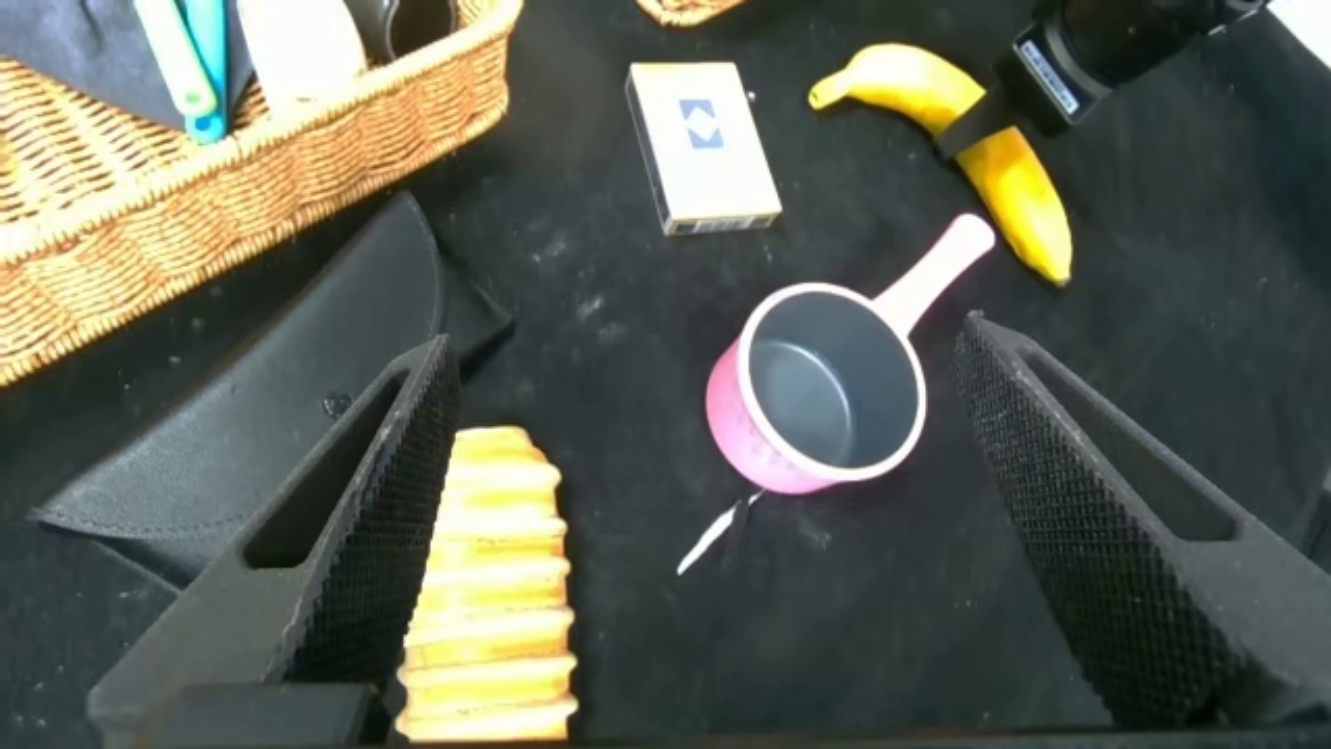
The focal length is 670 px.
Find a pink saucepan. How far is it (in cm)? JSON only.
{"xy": [816, 388], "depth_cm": 33.6}
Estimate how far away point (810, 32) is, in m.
0.423
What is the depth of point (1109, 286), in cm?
41.5
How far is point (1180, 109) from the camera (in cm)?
49.1
